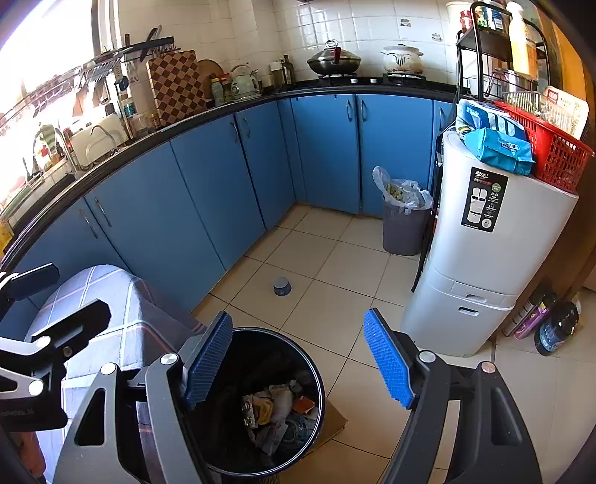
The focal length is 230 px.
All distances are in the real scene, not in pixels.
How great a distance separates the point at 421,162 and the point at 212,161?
972 millimetres

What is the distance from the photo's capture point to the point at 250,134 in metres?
1.00

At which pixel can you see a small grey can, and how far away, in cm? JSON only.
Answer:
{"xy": [282, 286], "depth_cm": 101.2}

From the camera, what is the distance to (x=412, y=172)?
1.00 metres

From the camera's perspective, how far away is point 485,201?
0.32 m

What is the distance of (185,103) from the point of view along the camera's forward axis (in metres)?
0.96

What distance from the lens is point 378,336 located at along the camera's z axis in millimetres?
95

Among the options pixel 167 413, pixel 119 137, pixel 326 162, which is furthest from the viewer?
pixel 326 162

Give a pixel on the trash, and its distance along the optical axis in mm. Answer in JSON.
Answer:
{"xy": [275, 405], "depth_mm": 392}

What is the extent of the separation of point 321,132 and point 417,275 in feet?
2.84

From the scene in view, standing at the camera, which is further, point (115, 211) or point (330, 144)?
point (330, 144)

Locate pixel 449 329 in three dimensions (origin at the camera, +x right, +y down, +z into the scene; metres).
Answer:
(0.494, 0.250, 0.598)

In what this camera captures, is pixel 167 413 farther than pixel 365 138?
No

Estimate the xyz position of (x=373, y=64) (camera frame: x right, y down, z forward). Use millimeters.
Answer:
(469, -1167, 994)

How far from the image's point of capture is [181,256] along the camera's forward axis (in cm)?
86.5

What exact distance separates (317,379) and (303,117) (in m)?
1.22

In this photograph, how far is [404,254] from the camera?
1084mm

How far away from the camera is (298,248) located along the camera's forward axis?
124.4 cm

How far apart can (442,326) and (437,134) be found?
0.82 metres
